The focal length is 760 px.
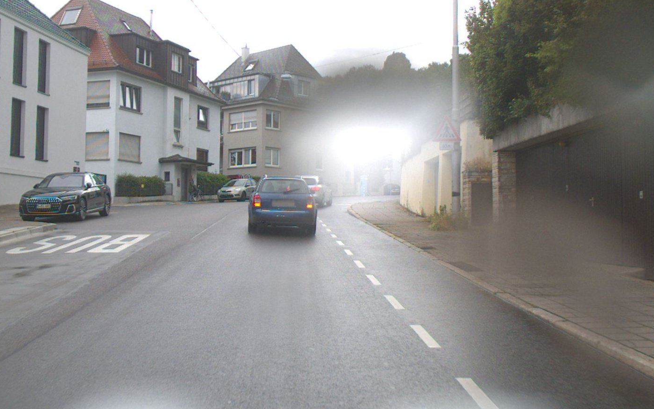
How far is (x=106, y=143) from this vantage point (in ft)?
149

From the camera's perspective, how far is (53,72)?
34.5m

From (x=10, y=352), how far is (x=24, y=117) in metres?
28.1

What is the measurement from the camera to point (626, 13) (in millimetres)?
10038

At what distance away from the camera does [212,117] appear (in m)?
56.5

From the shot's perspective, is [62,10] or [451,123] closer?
[451,123]

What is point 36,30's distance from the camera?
32756 mm

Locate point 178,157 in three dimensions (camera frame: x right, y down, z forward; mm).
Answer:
(-9965, -3027, 50496)

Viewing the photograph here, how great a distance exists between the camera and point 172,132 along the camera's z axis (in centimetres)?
5061

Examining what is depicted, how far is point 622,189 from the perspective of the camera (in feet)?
43.3

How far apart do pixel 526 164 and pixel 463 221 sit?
378 cm

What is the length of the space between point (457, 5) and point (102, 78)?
29317 millimetres

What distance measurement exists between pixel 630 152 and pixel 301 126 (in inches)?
2147

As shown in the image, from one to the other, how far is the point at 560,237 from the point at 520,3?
464cm

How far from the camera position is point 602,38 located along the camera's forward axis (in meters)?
11.7

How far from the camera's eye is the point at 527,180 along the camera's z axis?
59.4 feet

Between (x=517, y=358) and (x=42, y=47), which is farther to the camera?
(x=42, y=47)

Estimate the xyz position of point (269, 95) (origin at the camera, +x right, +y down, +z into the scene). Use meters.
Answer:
(-4.98, -9.05, 65.50)

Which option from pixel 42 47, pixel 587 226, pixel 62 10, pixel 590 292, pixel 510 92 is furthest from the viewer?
pixel 62 10

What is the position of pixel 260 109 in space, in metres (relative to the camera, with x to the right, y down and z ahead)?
(-5.58, -7.59, 63.34)

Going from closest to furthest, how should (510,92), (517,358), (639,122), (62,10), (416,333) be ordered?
(517,358) < (416,333) < (639,122) < (510,92) < (62,10)

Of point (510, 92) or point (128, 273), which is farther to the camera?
point (510, 92)

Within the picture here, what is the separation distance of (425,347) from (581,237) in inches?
350
